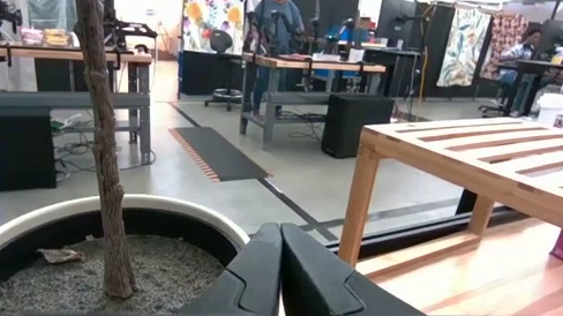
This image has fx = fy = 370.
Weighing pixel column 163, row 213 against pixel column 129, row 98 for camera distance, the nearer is pixel column 163, row 213.
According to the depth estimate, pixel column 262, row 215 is 7.9 ft from the camera.
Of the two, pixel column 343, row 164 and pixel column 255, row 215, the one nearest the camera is pixel column 255, row 215.
